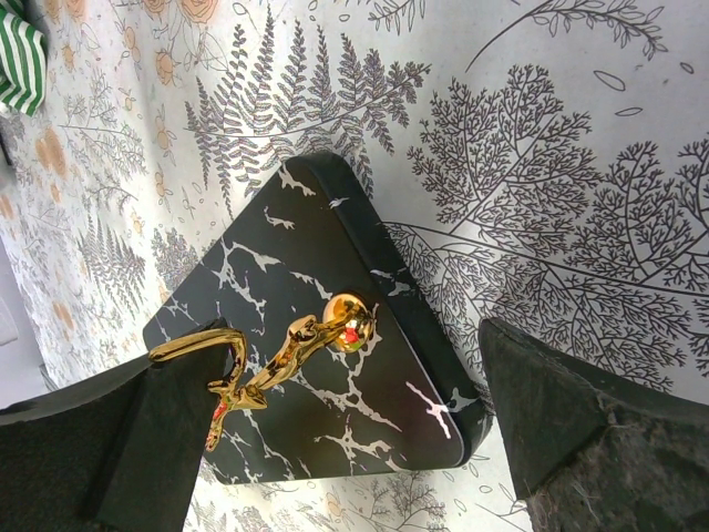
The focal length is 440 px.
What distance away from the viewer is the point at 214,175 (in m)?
0.245

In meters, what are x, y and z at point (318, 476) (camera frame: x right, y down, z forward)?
(-0.022, 0.112, 0.236)

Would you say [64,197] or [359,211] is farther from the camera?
[64,197]

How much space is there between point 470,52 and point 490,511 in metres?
0.184

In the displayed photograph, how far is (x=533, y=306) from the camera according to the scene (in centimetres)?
14.7

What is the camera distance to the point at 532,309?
0.147 m

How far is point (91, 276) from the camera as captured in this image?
45.2 centimetres

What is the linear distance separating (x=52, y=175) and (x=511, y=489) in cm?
48.7

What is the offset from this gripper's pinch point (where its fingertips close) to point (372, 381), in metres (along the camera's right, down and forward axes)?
(0.007, 0.028, 0.032)

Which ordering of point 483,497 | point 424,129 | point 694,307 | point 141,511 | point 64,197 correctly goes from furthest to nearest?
point 64,197 > point 483,497 > point 424,129 > point 694,307 > point 141,511

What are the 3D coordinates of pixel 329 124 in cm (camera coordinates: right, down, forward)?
(-1.2, -6.0, 17.9)

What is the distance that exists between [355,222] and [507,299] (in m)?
0.063

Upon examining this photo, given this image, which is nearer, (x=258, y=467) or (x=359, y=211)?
(x=359, y=211)

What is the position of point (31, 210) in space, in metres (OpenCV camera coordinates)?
(-0.399, -0.074, 0.523)

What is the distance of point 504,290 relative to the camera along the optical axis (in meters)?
0.152

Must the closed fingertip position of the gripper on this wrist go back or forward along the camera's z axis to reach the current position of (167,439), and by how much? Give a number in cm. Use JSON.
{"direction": "back", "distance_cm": 5.0}

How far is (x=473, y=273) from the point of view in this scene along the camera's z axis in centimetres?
15.8

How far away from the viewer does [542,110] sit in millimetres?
126

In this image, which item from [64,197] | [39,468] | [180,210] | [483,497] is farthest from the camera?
[64,197]

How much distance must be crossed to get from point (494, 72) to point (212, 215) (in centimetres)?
18.4

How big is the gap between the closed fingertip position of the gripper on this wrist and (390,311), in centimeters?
1.8

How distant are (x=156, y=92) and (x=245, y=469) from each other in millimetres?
251

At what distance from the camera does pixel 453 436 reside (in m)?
0.162

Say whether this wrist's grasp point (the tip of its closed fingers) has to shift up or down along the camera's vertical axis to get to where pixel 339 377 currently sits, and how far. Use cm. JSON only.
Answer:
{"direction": "down", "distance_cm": 2.9}

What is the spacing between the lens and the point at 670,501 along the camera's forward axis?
62mm

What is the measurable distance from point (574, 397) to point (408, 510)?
0.578 feet

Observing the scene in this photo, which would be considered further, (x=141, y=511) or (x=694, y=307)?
(x=694, y=307)
